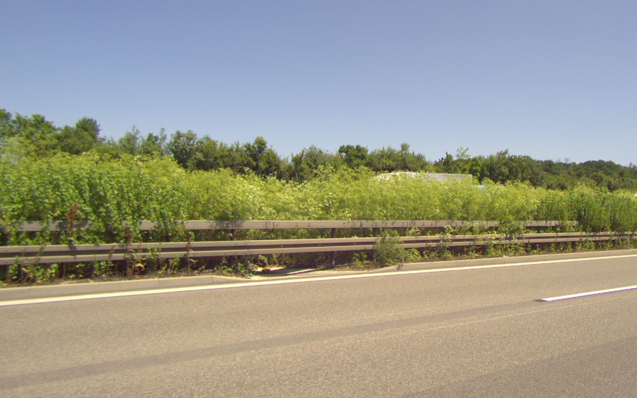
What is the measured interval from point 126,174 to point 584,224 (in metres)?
15.7

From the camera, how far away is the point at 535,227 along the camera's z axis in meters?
15.4

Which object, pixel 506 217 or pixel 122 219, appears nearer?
pixel 122 219

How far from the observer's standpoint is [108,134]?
33.9 meters

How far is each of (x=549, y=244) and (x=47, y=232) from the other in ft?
48.7

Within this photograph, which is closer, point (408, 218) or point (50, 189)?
point (50, 189)

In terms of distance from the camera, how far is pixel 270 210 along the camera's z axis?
11.3 meters

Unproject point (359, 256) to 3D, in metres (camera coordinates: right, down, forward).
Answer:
(1.11, 1.49, 11.84)

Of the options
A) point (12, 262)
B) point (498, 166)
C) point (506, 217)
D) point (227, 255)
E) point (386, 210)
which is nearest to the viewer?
point (12, 262)

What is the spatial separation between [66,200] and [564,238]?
1546 cm

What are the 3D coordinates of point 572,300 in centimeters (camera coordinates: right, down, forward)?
(425, 164, 714)

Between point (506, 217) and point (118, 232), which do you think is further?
point (506, 217)

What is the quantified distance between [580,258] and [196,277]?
1183cm

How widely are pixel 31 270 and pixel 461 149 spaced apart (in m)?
45.9

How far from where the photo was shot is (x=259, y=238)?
10001 millimetres

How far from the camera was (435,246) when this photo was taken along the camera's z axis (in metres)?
12.6

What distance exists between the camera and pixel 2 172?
316 inches

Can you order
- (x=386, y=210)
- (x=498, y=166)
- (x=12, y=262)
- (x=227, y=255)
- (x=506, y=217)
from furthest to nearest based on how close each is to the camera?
(x=498, y=166) > (x=506, y=217) > (x=386, y=210) > (x=227, y=255) > (x=12, y=262)

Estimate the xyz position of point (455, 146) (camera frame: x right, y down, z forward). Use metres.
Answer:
(15.25, -5.58, 48.43)

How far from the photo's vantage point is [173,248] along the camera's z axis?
9.19 metres

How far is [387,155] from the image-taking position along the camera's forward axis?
144 ft

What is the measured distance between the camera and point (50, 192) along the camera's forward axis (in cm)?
845

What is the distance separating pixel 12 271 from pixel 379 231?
25.2 feet
